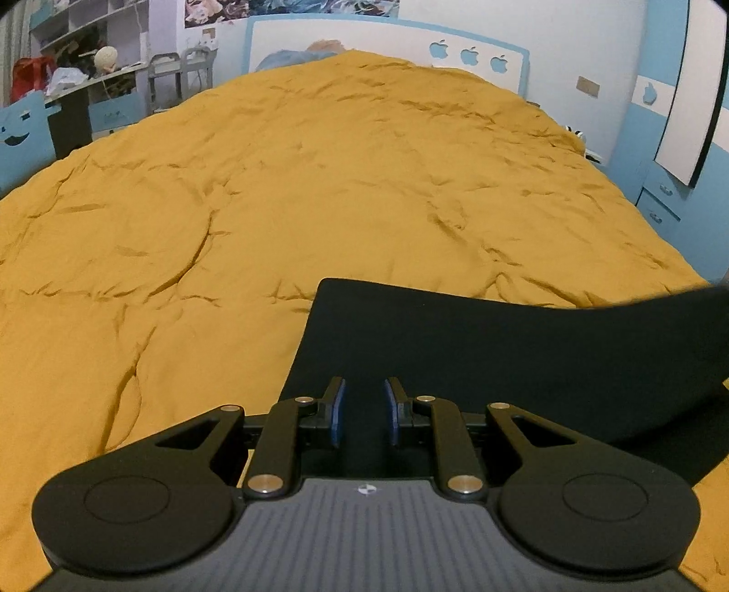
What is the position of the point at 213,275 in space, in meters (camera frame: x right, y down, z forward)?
(-0.157, -0.027, 0.330)

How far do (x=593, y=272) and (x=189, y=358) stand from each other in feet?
1.64

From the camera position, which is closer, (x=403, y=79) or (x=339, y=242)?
(x=339, y=242)

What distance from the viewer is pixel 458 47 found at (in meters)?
1.44

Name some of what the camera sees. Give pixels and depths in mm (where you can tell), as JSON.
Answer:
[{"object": "white headboard", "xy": [387, 39], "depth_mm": 1469}, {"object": "black pants", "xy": [524, 345]}]

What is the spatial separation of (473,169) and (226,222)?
0.52 metres

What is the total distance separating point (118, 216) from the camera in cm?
40.3

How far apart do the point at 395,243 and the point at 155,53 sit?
7.084 ft

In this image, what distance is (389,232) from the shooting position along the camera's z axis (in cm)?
43.3

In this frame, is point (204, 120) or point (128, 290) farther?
point (204, 120)

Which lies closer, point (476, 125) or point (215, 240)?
point (215, 240)

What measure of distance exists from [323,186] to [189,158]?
0.31m

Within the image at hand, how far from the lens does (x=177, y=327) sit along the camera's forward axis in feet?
0.85

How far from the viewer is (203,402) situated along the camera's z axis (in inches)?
8.02

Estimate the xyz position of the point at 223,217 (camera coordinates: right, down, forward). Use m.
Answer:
(-0.192, -0.114, 0.427)

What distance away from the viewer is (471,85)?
123.2cm

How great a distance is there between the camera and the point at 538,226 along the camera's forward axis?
49.0 centimetres

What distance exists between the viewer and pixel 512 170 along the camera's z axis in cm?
69.9
